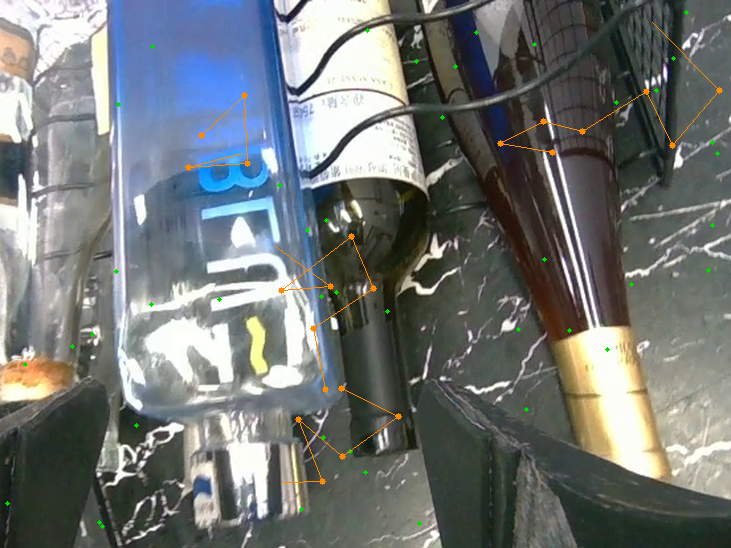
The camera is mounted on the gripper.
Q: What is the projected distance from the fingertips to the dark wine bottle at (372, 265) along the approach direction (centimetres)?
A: 10.5 centimetres
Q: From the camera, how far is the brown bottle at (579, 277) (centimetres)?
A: 22.0 centimetres
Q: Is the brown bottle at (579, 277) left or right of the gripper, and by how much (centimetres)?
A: 11.9 centimetres to the right
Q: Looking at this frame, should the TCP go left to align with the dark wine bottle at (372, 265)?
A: no
